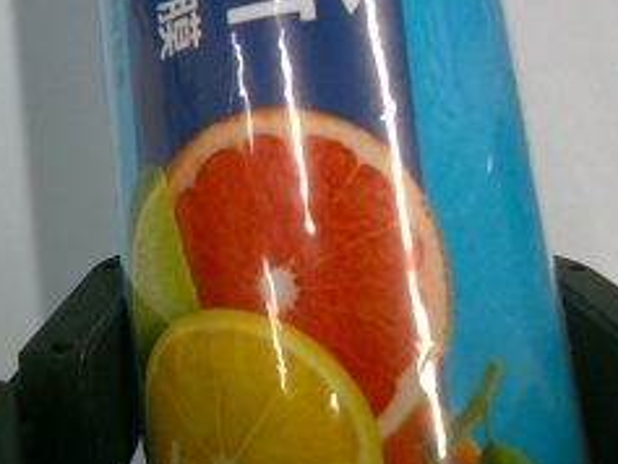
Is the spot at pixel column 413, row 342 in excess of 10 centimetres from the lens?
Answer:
no
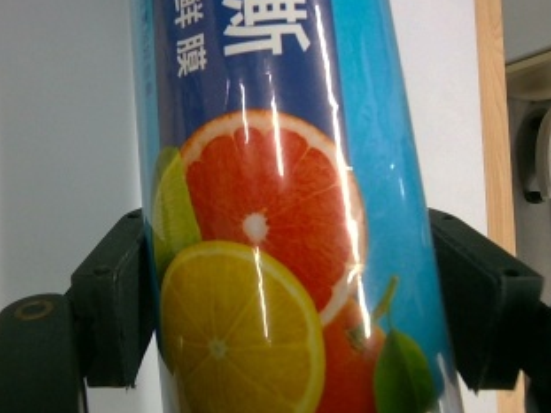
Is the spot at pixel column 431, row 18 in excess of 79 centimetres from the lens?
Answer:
no
